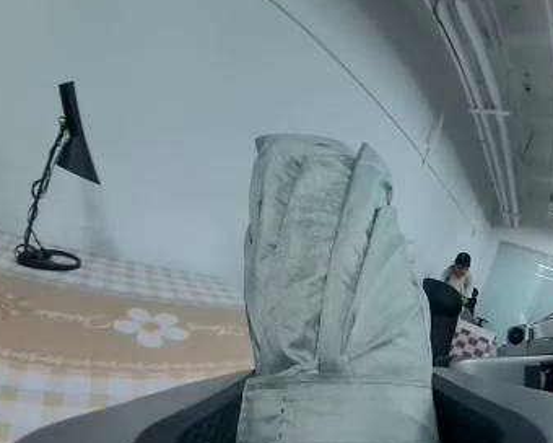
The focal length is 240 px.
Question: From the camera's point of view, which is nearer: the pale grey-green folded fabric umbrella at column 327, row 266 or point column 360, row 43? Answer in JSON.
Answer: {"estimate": "pale grey-green folded fabric umbrella at column 327, row 266"}

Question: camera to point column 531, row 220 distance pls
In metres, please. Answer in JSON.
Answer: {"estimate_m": 2.806}

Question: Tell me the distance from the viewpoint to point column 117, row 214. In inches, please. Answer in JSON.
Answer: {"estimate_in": 37.4}

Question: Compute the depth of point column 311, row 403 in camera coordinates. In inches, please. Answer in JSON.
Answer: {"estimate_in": 2.7}

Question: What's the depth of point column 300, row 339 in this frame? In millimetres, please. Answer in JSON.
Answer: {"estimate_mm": 88}

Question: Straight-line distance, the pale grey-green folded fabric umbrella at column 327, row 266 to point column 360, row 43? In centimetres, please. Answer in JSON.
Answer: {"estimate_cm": 170.0}

